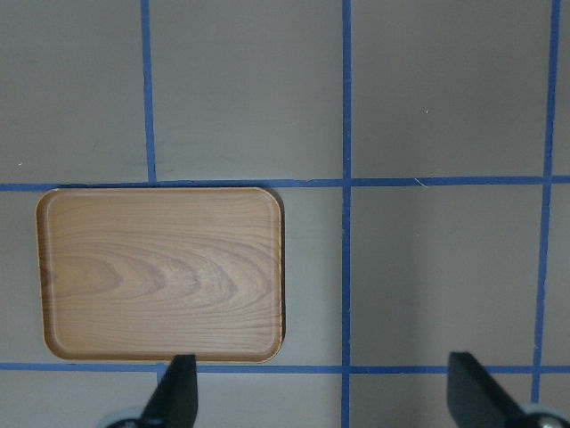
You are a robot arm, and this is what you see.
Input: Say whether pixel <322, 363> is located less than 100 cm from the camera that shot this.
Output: yep
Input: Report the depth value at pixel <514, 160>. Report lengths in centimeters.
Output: The depth is 50 cm.
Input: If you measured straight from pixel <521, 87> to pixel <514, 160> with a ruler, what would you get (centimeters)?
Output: Estimated: 9 cm.
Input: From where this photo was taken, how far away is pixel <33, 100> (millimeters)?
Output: 518 mm from the camera.
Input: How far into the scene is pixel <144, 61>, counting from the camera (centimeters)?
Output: Around 51 cm.
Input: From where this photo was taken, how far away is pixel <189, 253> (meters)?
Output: About 0.53 m from the camera.
